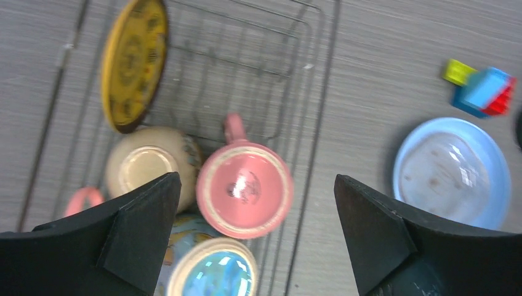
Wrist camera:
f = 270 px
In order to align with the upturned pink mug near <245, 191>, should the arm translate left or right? left
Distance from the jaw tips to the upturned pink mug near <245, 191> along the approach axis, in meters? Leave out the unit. 0.041
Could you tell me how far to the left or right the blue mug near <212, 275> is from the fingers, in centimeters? left: 3.7
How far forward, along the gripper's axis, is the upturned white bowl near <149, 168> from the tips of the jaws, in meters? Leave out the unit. 0.078
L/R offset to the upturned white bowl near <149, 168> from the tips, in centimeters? left: 11.0
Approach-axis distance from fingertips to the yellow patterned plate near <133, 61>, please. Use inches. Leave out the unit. 6.6
